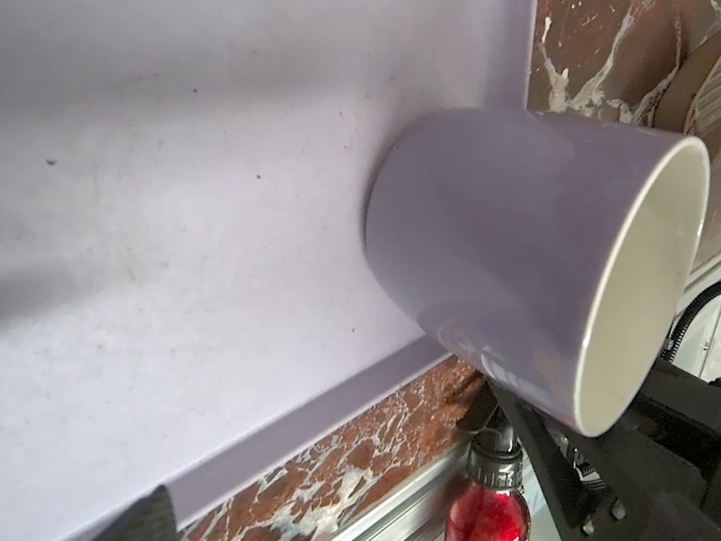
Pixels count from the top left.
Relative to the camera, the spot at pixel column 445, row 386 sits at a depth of 26.3 centimetres.
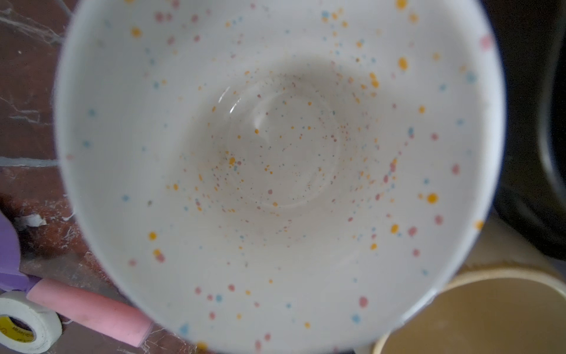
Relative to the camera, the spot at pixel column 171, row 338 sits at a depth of 22.0 centimetres.
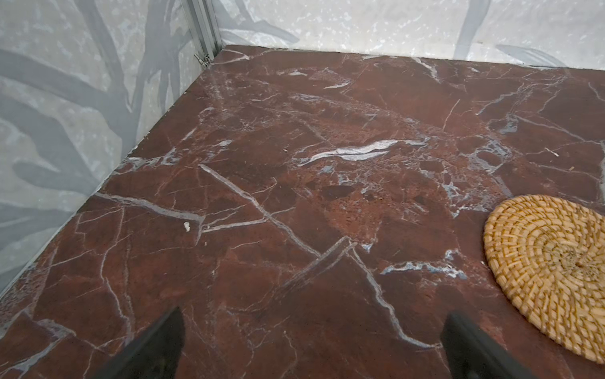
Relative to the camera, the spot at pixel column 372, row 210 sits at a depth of 21.3 centimetres.
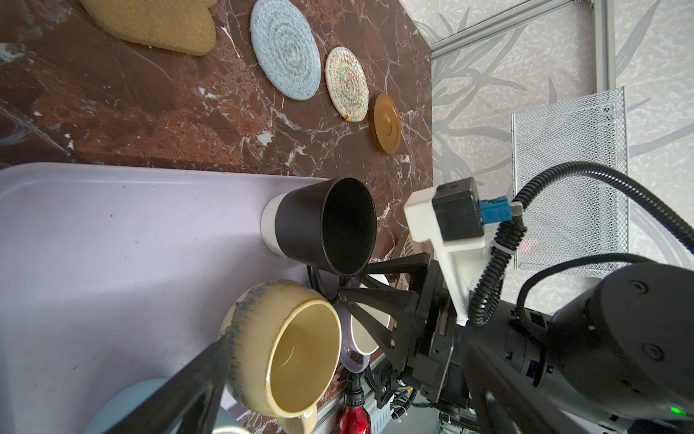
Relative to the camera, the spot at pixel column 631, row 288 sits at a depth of 11.3 centimetres.
